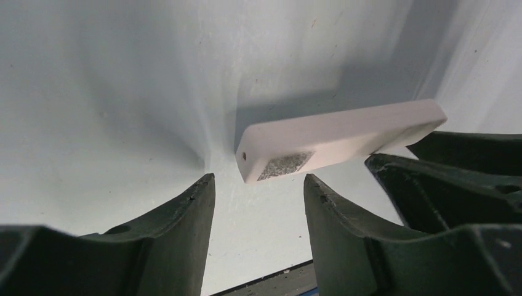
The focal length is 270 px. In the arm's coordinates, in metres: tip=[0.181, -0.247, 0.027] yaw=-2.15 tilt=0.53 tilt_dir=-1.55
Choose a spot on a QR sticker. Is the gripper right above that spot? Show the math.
QR sticker: pixel (287, 164)
Going straight down, the gripper lands at: (260, 182)
Gap right in the picture ≈ 0.014 m
Gap up in the picture ≈ 0.012 m
Picture right, in the arm's axes = (cos(yaw), sin(yaw)) = (cos(-2.15), sin(-2.15)) = (-0.547, -0.837)
Picture up, in the arm's axes = (-sin(yaw), cos(yaw)) = (0.837, -0.547)
Move = gap right × picture right + gap up × picture up = 0.014 × (-0.547, -0.837) + 0.012 × (0.837, -0.547) = (0.002, -0.018) m
Goal = tip + move = (0.181, -0.247) + (0.002, -0.018) = (0.183, -0.265) m
Length of the move = √(0.002² + (-0.018)²) = 0.018 m
Lined up (within 0.02 m)? 0.018 < 0.02, so yes
